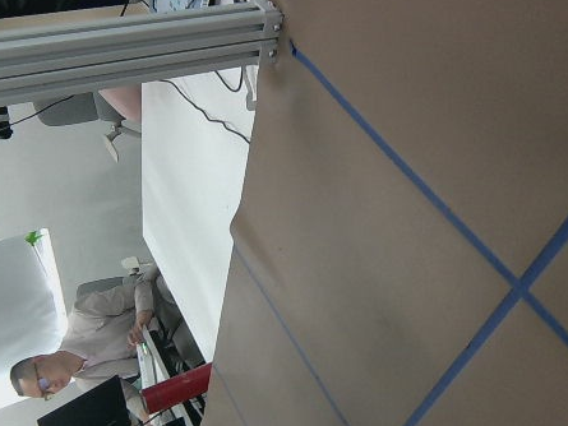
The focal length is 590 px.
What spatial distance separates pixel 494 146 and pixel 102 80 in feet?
1.211

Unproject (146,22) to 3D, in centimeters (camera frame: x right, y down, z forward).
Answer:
(-13.4, -18.5, 57.3)

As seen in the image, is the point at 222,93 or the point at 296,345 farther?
the point at 222,93

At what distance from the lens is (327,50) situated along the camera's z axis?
0.592m

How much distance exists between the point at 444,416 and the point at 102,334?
225.1 centimetres

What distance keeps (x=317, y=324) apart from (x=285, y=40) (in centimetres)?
36.2

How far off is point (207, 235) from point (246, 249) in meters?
0.479

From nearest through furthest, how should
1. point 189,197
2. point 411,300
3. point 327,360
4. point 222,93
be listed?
point 411,300 < point 327,360 < point 222,93 < point 189,197

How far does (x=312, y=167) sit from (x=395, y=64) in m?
0.192

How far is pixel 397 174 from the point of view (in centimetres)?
54.9

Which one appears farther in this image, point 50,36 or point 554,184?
point 50,36

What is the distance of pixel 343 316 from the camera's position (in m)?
0.709

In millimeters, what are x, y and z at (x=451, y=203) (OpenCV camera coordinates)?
(140, -8, 499)

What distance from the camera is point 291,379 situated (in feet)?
2.954

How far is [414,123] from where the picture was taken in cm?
51.2

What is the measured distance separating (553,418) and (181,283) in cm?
131.0

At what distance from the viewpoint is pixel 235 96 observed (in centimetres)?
105.0

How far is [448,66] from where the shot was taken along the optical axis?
0.461 metres

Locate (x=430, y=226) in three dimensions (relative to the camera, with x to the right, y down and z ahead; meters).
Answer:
(0.131, 0.012, 0.529)

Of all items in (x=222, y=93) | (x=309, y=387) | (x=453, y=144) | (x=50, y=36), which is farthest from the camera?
(x=222, y=93)

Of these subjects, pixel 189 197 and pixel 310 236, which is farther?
pixel 189 197

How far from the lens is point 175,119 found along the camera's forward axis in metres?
1.355

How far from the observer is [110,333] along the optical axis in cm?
260.2
